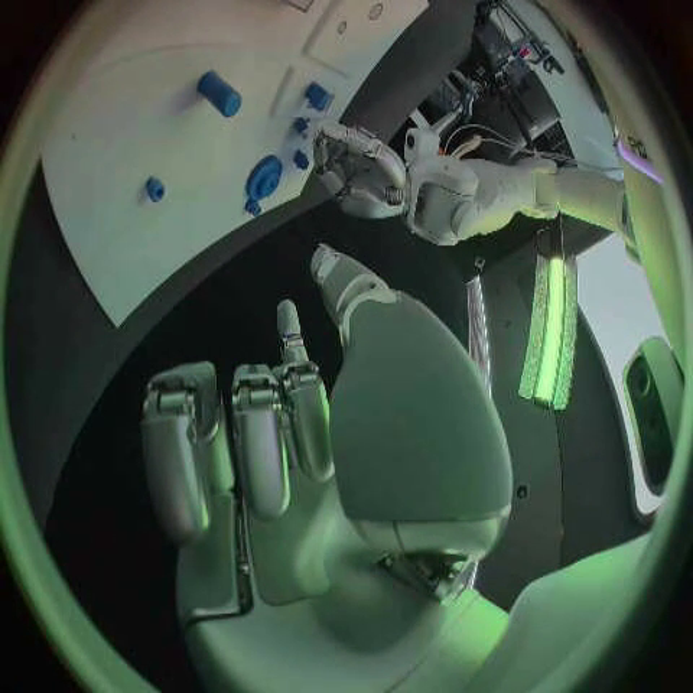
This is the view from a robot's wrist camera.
How far is point column 244, row 188 from where the picture was taken?
215 millimetres
Find the distance between point column 204, row 257 and the camera.
259 millimetres
depth from camera for point column 465, row 249
2128 millimetres
Need depth of point column 266, row 147 from the camera.
188 millimetres
What's the extra depth of point column 217, row 215 beyond point column 185, row 221?
46 millimetres
i need the depth for point column 199, row 230
194 millimetres
